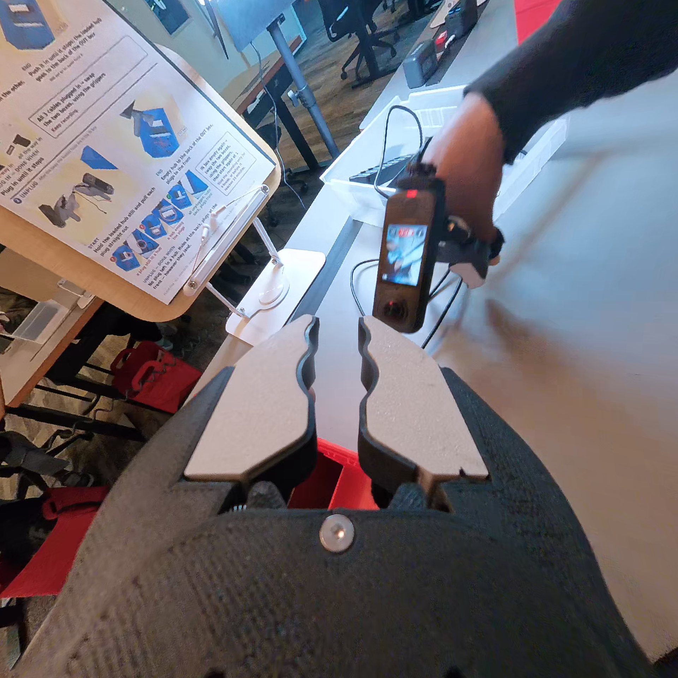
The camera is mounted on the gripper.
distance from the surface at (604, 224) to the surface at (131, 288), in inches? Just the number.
23.3
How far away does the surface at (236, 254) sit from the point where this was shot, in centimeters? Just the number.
225.2
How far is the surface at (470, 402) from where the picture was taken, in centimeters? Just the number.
8.2
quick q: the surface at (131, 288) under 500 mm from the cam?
yes
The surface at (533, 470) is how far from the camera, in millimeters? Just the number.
64
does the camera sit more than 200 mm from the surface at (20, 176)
yes
